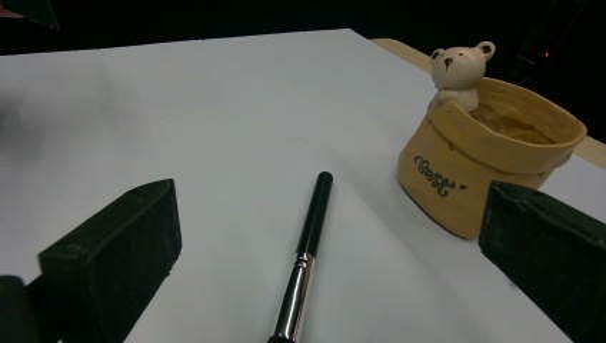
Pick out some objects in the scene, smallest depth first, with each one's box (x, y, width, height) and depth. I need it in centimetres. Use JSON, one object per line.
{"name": "black and silver pen", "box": [267, 172, 66, 171], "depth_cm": 14.0}
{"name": "tan bear pot", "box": [397, 77, 189, 162], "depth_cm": 18.1}

